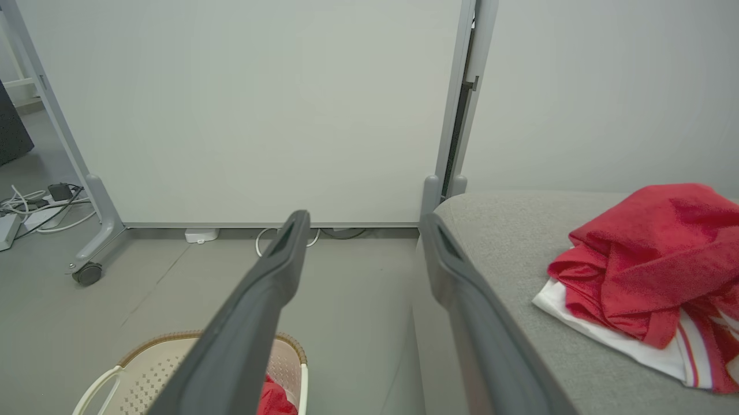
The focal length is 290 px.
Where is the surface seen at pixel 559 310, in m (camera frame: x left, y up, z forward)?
(-0.184, -0.101, 0.264)

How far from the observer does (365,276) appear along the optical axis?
0.790 m

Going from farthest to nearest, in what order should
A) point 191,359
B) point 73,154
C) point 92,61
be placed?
1. point 73,154
2. point 92,61
3. point 191,359

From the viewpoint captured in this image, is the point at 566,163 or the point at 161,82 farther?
the point at 566,163

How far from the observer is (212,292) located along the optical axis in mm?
733

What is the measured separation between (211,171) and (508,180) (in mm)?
837

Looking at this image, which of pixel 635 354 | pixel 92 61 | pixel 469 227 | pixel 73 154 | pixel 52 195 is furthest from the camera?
pixel 52 195

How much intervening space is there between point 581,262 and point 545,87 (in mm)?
559

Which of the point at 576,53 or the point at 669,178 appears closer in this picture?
the point at 576,53

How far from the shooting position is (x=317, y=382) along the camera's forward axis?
0.551 meters

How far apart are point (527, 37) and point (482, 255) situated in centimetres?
54.5

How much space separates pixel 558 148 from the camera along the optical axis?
749 mm

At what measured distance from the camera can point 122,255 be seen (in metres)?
0.836

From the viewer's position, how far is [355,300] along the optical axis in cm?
72.4

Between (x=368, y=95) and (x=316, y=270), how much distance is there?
0.492m

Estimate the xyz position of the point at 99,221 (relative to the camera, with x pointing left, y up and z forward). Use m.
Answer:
(0.973, -0.054, 0.984)

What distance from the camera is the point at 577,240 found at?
30.5 cm

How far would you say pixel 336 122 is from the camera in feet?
2.321

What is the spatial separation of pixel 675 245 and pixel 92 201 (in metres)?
1.206

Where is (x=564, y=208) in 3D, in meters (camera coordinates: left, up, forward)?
(-0.304, -0.003, 0.428)

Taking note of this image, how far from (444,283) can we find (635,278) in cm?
26.0

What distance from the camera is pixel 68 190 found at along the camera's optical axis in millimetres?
1076

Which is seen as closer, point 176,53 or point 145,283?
point 176,53
